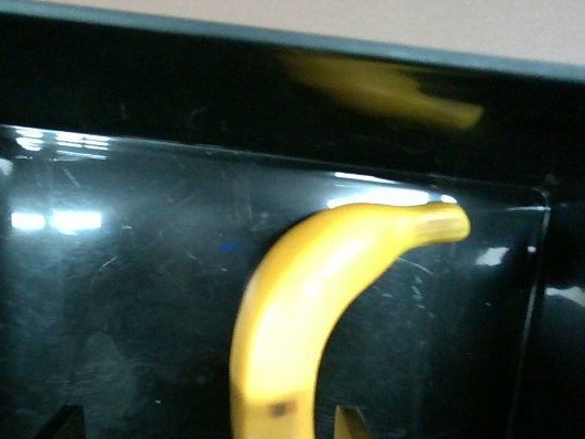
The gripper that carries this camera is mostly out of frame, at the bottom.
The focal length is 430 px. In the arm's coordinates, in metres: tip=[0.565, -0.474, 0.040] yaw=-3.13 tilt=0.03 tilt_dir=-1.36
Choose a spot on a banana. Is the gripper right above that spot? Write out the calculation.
Banana: pixel (332, 255)
Spot straight below the gripper: (216, 392)
Offset right in the picture: about 0.050 m
Offset up in the picture: about 0.066 m
Picture right, in the arm's axes = (cos(yaw), sin(yaw)) = (cos(-3.13), sin(-3.13)) = (-1.000, -0.012)
Picture up, in the arm's axes = (-sin(yaw), cos(yaw)) = (0.012, -1.000)
Move = offset right * picture right + offset up * picture up = 0.050 * (-1.000, -0.012) + 0.066 * (0.012, -1.000) = (-0.049, -0.067) m
Goal = tip + move = (0.565, -0.474) + (-0.049, -0.067) = (0.516, -0.541) m
Distance to move = sqrt((-0.049)^2 + (-0.067)^2) = 0.083 m
Lined up (within 0.02 m)? 0.083 >= 0.02, so no
